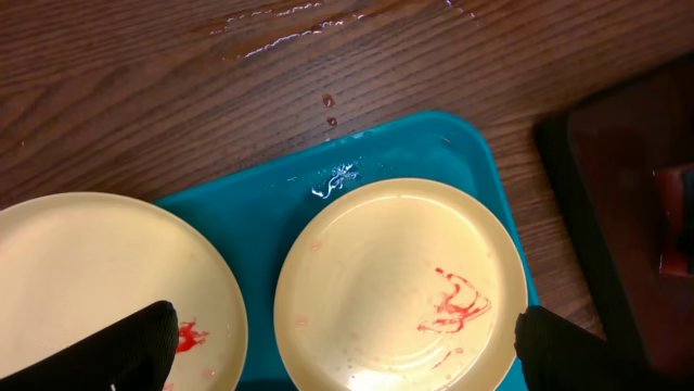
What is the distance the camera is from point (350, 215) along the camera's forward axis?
0.261m

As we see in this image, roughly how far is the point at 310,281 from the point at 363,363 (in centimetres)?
7.6

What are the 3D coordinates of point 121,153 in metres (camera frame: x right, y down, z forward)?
(-0.161, -0.030, 0.248)

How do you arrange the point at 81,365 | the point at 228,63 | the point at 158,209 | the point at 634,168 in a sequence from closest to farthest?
the point at 81,365, the point at 158,209, the point at 228,63, the point at 634,168

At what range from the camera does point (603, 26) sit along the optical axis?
28.8cm

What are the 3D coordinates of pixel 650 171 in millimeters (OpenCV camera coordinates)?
(253, -21, 293)

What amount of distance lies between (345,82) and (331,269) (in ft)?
0.462

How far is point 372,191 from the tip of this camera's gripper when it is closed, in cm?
16.8

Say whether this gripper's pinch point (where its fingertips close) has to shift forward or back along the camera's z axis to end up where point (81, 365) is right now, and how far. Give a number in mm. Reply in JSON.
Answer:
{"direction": "back", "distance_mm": 33}

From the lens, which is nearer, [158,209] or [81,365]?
[81,365]

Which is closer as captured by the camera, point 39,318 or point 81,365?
point 81,365

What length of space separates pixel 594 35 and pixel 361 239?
0.255 m

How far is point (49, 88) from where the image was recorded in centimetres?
24.1

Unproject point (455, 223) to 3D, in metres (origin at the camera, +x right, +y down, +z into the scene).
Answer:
(0.083, 0.021, 0.272)

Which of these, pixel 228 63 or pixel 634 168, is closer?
pixel 228 63

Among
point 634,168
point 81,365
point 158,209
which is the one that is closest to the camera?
point 81,365

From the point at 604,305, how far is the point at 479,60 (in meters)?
0.221

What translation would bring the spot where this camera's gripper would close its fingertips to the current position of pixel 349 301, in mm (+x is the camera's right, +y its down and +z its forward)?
(2, 45, 169)

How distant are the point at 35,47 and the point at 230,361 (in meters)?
0.255

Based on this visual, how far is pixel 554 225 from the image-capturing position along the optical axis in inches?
11.33

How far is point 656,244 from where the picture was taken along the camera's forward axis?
29.5 centimetres

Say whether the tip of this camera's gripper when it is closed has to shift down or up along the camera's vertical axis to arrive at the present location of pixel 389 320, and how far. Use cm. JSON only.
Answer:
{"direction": "down", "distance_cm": 6.1}

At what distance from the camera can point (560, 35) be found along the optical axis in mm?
284

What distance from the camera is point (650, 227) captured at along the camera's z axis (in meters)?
0.294

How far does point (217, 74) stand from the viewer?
10.00 inches

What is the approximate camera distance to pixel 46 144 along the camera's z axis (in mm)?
242

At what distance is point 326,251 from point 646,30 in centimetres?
32.3
